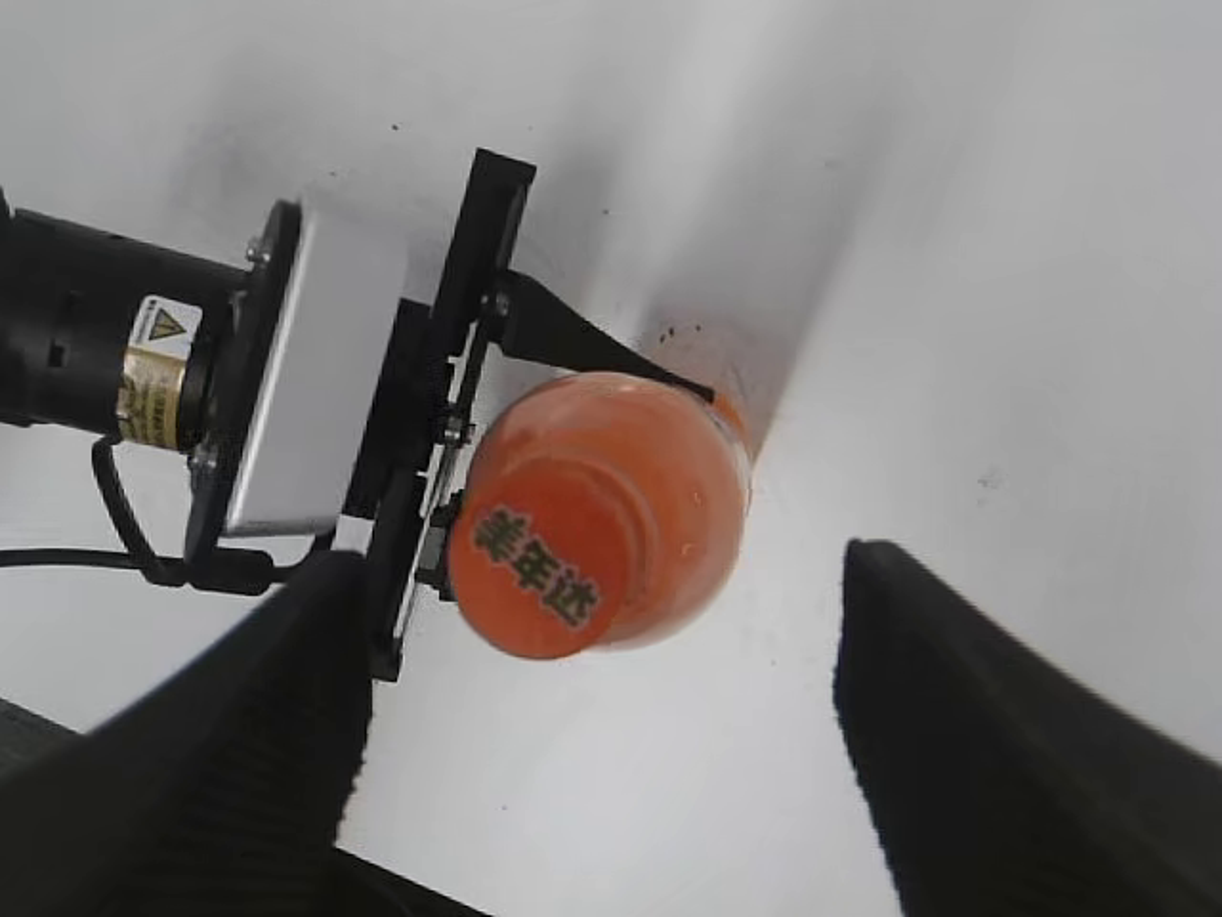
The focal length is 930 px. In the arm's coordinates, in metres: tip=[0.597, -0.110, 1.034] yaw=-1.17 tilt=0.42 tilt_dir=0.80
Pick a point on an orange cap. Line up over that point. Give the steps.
Orange cap: pixel (545, 543)
Spot straight below the gripper: (626, 588)
Error right in the image: about -0.013 m
Error up in the image: about 0.006 m
Image right, in the arm's axes = (cos(yaw), sin(yaw)) = (cos(-1.17), sin(-1.17)) = (0.390, -0.921)
Image up, in the arm's axes = (-sin(yaw), cos(yaw)) = (0.921, 0.390)
Move = error right * image right + error up * image up = -0.013 * (0.390, -0.921) + 0.006 * (0.921, 0.390) = (0.000, 0.014) m
Goal = tip + move = (0.597, -0.110) + (0.000, 0.014) = (0.597, -0.096) m
Distance to move = sqrt(0.000^2 + 0.014^2) = 0.014 m
Lined up already (within 0.02 m)? 0.014 < 0.02, so yes
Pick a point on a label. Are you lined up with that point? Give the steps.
Label: pixel (167, 323)
Spot straight below the gripper: (626, 588)
Error right in the image: about -0.134 m
Error up in the image: about 0.047 m
Image right, in the arm's axes = (cos(yaw), sin(yaw)) = (cos(-1.17), sin(-1.17)) = (0.390, -0.921)
Image up, in the arm's axes = (-sin(yaw), cos(yaw)) = (0.921, 0.390)
Move = error right * image right + error up * image up = -0.134 * (0.390, -0.921) + 0.047 * (0.921, 0.390) = (-0.009, 0.142) m
Goal = tip + move = (0.597, -0.110) + (-0.009, 0.142) = (0.588, 0.032) m
Distance to move = sqrt((-0.009)^2 + 0.142^2) = 0.142 m
Lined up (within 0.02 m)? 0.142 >= 0.02, so no
